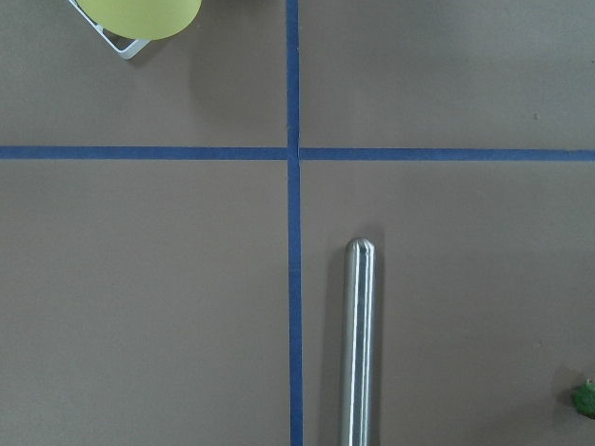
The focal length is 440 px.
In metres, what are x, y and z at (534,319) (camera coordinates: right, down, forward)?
(0.198, 0.081, 0.370)

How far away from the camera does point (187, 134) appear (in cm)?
34.3

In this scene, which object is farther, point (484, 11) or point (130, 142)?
point (484, 11)

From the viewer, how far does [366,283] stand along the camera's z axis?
0.345 meters

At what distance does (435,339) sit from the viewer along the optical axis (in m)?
0.362

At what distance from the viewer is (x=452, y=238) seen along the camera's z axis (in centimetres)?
36.4

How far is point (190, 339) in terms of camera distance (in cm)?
34.2

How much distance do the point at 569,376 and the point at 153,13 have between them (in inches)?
16.48

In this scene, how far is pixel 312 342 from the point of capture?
35.1cm

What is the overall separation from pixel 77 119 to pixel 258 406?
26.1cm

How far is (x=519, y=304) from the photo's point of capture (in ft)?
1.210

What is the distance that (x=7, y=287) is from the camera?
32.9 cm

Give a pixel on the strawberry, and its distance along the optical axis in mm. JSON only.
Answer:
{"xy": [588, 400], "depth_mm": 353}

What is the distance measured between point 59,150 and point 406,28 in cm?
28.8

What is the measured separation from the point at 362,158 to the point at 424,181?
0.054 meters

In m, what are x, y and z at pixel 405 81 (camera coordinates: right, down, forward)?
(0.087, -0.115, 0.360)

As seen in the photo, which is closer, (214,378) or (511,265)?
(214,378)
